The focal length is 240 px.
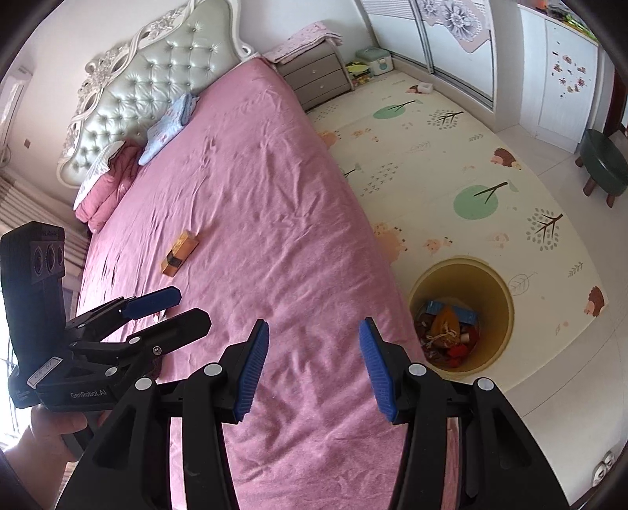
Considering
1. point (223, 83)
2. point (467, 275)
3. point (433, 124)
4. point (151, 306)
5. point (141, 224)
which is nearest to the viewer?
point (151, 306)

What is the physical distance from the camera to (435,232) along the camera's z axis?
2.690 feet

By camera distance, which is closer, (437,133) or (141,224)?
(141,224)

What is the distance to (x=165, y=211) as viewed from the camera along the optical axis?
0.720 meters

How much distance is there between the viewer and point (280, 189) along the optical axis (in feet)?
1.582

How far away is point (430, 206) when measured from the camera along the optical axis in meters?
0.862

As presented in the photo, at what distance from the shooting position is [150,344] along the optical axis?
102 millimetres

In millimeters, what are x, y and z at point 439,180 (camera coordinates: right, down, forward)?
(540, -355, 881)

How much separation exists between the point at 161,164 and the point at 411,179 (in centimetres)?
122.2

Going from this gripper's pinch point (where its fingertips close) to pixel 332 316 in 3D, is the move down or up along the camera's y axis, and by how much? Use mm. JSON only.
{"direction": "down", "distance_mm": 39}

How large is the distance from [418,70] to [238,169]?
1.448m

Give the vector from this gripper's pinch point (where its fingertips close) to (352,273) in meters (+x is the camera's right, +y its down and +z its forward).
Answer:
(0.058, -0.022, 0.227)

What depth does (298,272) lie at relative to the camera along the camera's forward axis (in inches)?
15.30

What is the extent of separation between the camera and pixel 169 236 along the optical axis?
0.629 meters

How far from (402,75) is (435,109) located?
53.8 centimetres

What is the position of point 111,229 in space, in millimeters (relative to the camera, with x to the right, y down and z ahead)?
(-1293, -223, 1140)

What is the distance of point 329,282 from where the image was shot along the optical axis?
36.1cm

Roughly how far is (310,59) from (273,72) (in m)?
0.348

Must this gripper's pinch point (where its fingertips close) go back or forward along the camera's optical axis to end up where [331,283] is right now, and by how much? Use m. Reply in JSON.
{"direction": "forward", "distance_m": 0.230}

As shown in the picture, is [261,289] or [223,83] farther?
[223,83]

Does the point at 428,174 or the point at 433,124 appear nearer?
the point at 428,174

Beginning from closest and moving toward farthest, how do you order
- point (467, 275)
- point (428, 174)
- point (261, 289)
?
point (261, 289)
point (467, 275)
point (428, 174)

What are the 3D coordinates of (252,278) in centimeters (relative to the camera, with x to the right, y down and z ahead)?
(-10.8, 2.6, 42.3)

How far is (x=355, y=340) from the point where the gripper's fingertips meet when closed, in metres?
0.204

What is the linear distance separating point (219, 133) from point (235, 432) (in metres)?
0.917

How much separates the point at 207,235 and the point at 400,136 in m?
1.052

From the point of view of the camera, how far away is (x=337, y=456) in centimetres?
24.0
